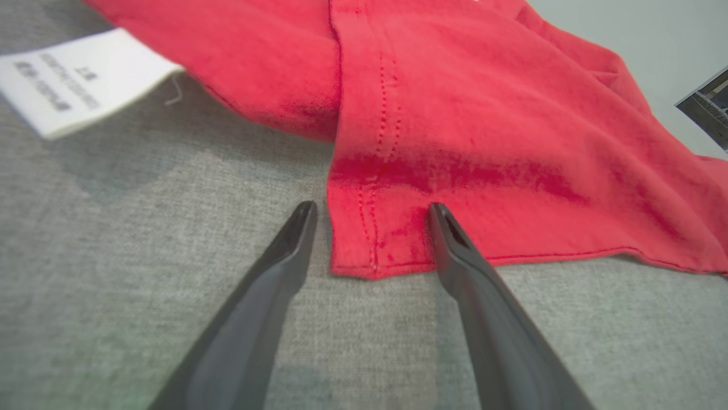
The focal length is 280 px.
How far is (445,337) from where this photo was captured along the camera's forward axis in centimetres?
9.7

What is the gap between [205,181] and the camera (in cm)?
9.9

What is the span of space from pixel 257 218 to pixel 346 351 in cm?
5.4

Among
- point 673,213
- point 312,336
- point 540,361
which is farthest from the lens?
point 673,213

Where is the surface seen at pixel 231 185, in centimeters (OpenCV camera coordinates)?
(-4.9, -0.3, 10.1)

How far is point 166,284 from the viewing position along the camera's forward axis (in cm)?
8.1

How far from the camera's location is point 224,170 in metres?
0.10

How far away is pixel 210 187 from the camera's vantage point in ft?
0.32

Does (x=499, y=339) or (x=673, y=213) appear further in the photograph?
(x=673, y=213)

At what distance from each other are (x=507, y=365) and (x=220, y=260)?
85 millimetres

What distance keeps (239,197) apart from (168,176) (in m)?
0.03

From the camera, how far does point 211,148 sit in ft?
0.34

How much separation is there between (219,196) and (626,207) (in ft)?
0.66

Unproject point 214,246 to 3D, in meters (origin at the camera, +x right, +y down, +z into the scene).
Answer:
(-0.050, 0.017, 0.091)

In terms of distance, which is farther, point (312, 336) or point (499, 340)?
point (312, 336)

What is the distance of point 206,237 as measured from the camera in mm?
92

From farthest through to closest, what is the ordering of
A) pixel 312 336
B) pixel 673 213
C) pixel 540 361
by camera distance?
pixel 673 213, pixel 312 336, pixel 540 361

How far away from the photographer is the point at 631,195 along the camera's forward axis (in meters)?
0.14

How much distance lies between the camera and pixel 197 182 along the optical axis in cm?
9.8

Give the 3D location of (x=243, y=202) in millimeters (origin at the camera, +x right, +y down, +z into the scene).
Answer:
(-44, 3, 100)

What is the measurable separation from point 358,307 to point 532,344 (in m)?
0.05

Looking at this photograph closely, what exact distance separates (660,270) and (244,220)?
0.20 m

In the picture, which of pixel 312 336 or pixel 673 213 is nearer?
pixel 312 336
